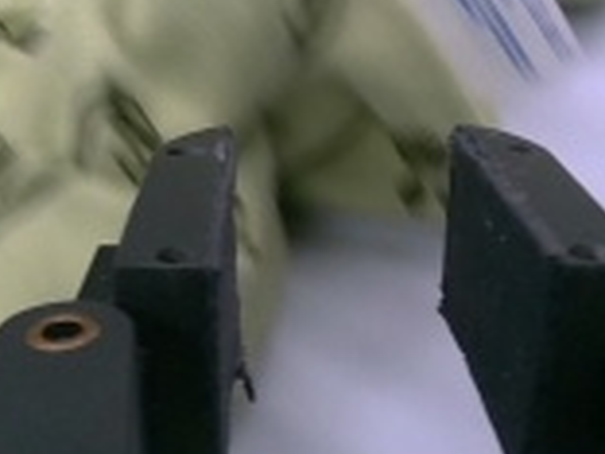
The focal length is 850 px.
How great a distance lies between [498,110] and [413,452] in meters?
0.083

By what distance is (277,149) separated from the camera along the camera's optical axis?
0.554 feet

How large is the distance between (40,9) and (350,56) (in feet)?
0.365

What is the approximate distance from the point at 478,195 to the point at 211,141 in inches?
1.32

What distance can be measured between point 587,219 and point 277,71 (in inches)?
3.34

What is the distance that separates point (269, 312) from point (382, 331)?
22mm

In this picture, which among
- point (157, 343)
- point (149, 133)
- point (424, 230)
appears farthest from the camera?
point (424, 230)

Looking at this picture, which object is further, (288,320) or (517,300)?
(288,320)

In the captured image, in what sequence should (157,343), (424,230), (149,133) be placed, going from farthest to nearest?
(424,230) → (149,133) → (157,343)

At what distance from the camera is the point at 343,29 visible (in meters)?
0.154

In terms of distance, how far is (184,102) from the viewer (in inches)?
5.99

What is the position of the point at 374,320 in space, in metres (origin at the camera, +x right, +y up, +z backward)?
(0.014, -0.018, -0.162)

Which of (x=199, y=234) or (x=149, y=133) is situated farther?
(x=149, y=133)

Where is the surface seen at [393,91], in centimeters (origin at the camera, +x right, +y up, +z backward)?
(1.7, 2.5, -15.5)

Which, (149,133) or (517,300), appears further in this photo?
(149,133)

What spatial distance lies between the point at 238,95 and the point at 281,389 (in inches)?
2.16

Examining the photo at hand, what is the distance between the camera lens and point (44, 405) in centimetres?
6.5

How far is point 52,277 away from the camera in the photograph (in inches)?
5.67

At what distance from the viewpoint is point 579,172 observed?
0.584 feet

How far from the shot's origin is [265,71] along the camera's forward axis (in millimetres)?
156

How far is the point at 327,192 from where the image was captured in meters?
0.173

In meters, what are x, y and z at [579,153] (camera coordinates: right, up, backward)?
(0.059, 0.016, -0.182)

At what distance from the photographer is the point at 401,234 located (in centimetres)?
17.3
